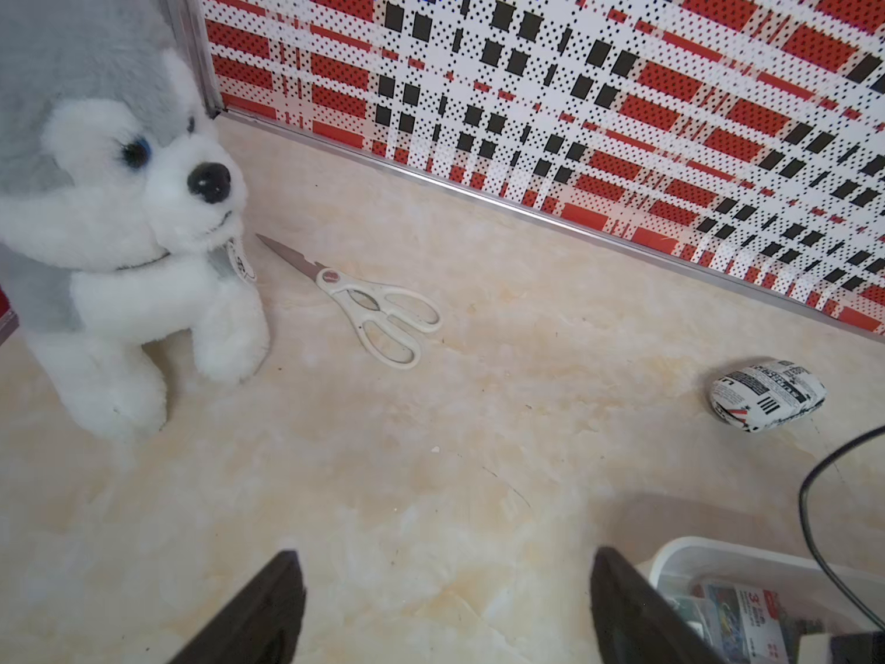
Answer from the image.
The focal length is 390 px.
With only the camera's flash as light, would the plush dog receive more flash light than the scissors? yes
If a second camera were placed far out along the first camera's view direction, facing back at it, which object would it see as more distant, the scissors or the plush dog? the plush dog
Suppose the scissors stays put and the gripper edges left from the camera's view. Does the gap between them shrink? yes
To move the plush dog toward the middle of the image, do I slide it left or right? right
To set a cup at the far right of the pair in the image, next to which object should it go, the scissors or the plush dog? the scissors
